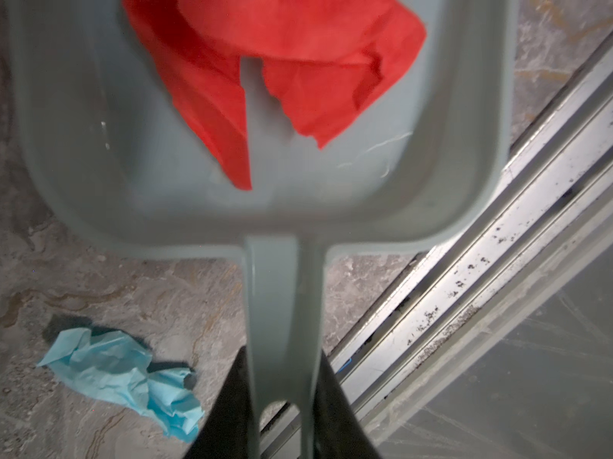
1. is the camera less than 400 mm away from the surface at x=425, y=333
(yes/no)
Yes
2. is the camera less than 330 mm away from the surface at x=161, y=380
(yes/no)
Yes
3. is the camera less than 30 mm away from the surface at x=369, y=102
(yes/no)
No
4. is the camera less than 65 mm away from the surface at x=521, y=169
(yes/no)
No
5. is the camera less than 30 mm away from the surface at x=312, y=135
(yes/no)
No
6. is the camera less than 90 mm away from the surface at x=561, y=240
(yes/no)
No
